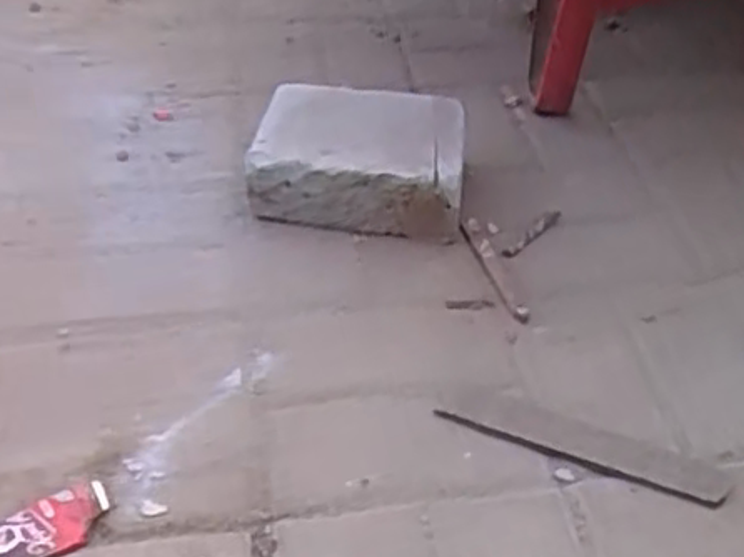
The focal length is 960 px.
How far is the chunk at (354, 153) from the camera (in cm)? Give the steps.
Endpoints: (246, 152), (463, 172)
True size ≈ 21.6 cm
Size in pixels = sqrt((463 - 246)^2 + (172 - 152)^2) = 218 px
Depth = focal length * true size / size in pixels = 960 * 21.6 / 218 = 95.1 cm
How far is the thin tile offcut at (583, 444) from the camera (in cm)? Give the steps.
Endpoints: (448, 399), (729, 494)
True size ≈ 22.0 cm
Size in pixels = sqrt((729 - 448)^2 + (494 - 399)^2) = 297 px
Depth = focal length * true size / size in pixels = 960 * 22.0 / 297 = 71.1 cm
